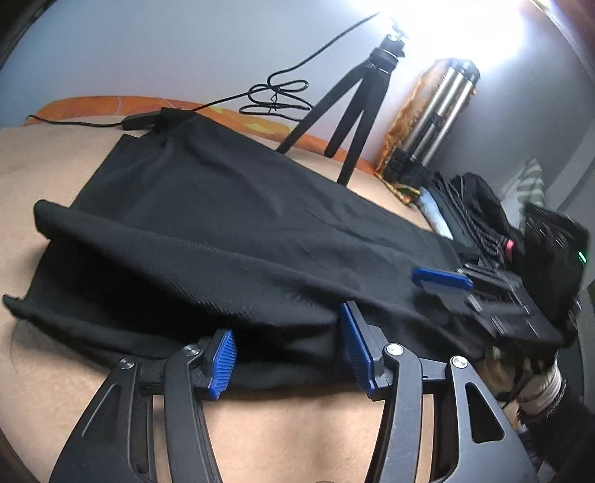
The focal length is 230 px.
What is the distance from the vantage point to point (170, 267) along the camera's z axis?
0.087m

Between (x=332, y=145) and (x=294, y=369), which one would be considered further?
(x=332, y=145)

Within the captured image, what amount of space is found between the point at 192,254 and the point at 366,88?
238mm

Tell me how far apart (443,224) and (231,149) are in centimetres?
36.3

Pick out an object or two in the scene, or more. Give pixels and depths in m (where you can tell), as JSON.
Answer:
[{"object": "silver tripod", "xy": [443, 112], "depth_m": 0.272}, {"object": "small black tripod", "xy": [357, 112]}, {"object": "tangled black cable", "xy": [275, 97]}]

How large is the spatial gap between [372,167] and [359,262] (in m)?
0.276

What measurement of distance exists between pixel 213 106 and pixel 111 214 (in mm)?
245

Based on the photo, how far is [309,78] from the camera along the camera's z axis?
10.69 inches

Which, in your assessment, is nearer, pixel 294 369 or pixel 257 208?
pixel 294 369

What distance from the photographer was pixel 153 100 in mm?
232

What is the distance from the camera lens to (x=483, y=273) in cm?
17.2

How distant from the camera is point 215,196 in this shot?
16.0cm

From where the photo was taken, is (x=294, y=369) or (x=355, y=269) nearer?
(x=294, y=369)

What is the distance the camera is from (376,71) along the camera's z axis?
0.177 metres

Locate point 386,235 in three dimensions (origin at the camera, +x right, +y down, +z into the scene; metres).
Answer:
(0.101, -0.012, 0.231)

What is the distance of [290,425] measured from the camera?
94 mm

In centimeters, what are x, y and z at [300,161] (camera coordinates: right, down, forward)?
(1.0, -10.3, 26.5)

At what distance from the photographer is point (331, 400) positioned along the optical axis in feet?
0.365
